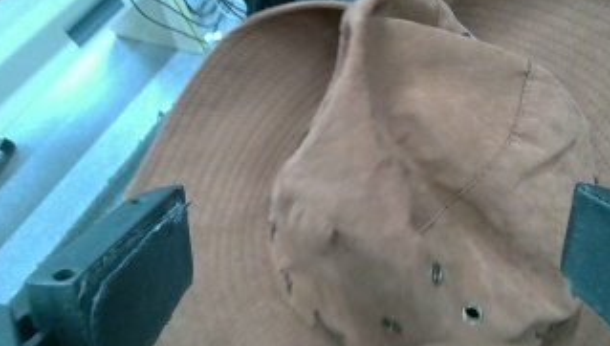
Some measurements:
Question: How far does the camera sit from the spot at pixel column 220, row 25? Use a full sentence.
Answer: The distance from the camera to the spot at pixel column 220, row 25 is 65.5 inches.

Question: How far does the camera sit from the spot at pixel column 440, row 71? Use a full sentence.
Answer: The distance from the camera to the spot at pixel column 440, row 71 is 7.1 inches.

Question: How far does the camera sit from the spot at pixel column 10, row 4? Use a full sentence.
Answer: The distance from the camera to the spot at pixel column 10, row 4 is 45.0 inches.

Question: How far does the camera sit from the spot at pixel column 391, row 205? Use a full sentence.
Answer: The distance from the camera to the spot at pixel column 391, row 205 is 5.6 inches.

